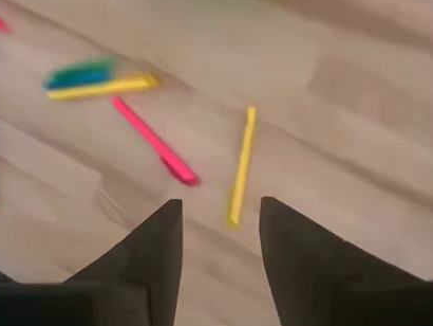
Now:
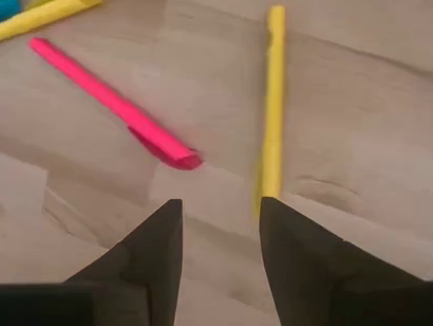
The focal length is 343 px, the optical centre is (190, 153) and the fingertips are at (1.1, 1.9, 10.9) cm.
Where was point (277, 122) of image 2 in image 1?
[245, 167]
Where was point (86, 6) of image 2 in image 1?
[149, 86]
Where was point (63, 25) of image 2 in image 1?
[133, 93]
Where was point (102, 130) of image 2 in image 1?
[143, 156]
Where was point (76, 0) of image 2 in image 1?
[145, 82]
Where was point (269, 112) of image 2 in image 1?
[241, 161]
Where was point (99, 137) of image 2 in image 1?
[140, 159]
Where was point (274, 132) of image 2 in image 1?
[242, 173]
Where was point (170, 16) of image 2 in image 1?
[195, 99]
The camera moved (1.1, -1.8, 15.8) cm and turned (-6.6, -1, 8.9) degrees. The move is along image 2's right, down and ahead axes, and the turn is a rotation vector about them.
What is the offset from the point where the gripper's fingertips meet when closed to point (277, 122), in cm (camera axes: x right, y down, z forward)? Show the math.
In image 1: (245, 167)
Lens distortion: small
Corrected for the turn = (245, 167) rotated by (6.6, 1, -8.9) degrees = (250, 118)
Shift in x = 250 - 277 = -27 px
Pixels from centre = 250 - 190 = 60 px
Depth = (focal length * move right - pixels from centre * move ahead) / shift = (343 * 1.1 - 60 * 15.8) / (-27) = (377.3 - 948) / (-27) = -570.7 / (-27) = 21.1 cm
Right of the camera = (x - centre x) * depth / focal length = (277 - 190) * 21.1 / 343 = 5.4 cm
Down from the camera = (y - centre y) * depth / focal length = (122 - 153) * 21.1 / 343 = -1.9 cm
From the fingertips = (right, down, depth) - fingertips = (5.4, -1.9, 21.1) - (1.1, 1.9, 10.9) = (4.3, -3.8, 10.2) cm
Is that point where the fingertips would close? no
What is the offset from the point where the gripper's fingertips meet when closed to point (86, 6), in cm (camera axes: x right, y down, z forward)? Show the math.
In image 1: (149, 86)
Lens distortion: small
Corrected for the turn = (149, 86) rotated by (6.6, 1, -8.9) degrees = (141, 51)
Shift in x = 141 - 86 = 55 px
Pixels from centre = 141 - 190 = -49 px
Depth = (focal length * move right - pixels from centre * move ahead) / shift = (343 * 1.1 - (-49) * 15.8) / 55 = (377.3 - (-774.2)) / 55 = 1151.5 / 55 = 20.9 cm
Right of the camera = (x - centre x) * depth / focal length = (86 - 190) * 20.9 / 343 = -6.3 cm
Down from the camera = (y - centre y) * depth / focal length = (6 - 153) * 20.9 / 343 = -9.0 cm
From the fingertips = (right, down, depth) - fingertips = (-6.3, -9.0, 20.9) - (1.1, 1.9, 10.9) = (-7.4, -10.9, 10.0) cm
Is that point where the fingertips would close? no
